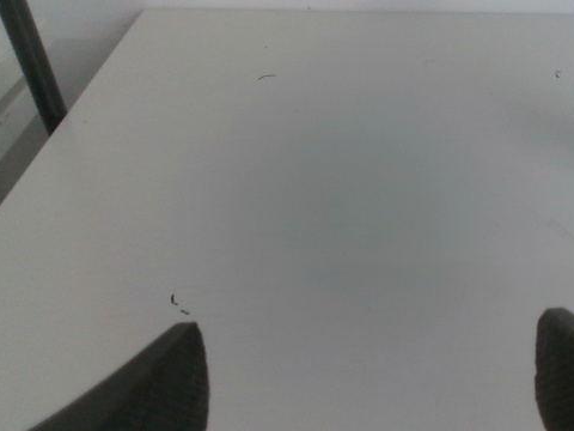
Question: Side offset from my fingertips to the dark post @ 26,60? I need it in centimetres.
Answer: Left: 23.5 cm.

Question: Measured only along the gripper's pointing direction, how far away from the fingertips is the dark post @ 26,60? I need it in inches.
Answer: 11.7 in.

